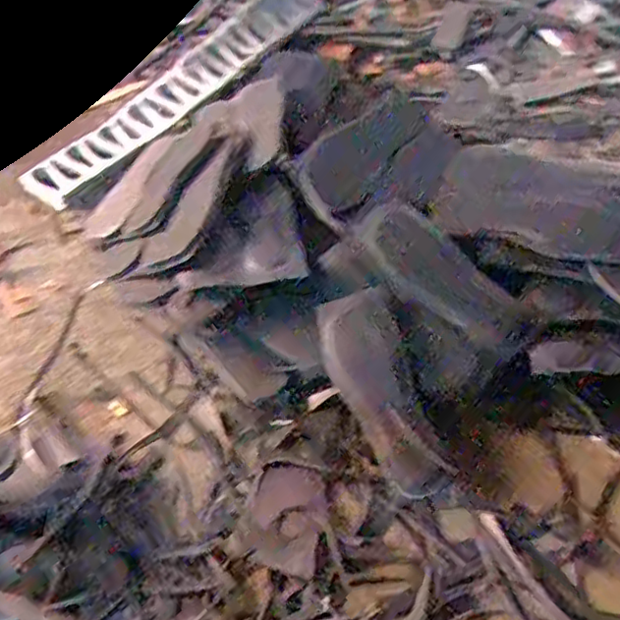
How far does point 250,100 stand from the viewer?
3.346ft

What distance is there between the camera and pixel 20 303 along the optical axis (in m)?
0.848

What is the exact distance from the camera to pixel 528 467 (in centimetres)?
70.5

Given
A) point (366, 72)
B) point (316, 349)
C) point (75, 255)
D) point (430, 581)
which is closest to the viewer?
point (430, 581)

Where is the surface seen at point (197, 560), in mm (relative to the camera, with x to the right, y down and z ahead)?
(-112, 251, 648)

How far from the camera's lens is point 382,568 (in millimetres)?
643

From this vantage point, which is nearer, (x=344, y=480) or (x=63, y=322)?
(x=344, y=480)

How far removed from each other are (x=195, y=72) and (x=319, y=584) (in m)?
0.852

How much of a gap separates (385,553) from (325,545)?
6.1cm

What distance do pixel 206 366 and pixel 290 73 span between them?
541mm

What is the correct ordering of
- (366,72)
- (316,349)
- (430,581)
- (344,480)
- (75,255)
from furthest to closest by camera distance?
(366,72) > (75,255) > (316,349) > (344,480) > (430,581)

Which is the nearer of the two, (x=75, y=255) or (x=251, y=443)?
(x=251, y=443)

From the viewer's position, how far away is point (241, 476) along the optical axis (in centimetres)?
71.1

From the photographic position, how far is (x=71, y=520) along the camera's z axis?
0.659 meters

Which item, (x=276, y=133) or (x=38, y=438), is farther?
(x=276, y=133)

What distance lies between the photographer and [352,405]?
0.746 meters

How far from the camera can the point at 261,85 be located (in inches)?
40.73

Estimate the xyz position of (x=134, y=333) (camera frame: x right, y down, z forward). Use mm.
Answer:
(-224, 30, 817)

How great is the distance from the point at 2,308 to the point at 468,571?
651mm

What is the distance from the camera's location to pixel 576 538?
669 mm

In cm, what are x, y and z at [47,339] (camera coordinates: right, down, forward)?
(-33.4, 3.7, 81.7)

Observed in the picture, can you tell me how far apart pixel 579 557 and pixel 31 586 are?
53.6 centimetres

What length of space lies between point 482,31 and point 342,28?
30.1 cm
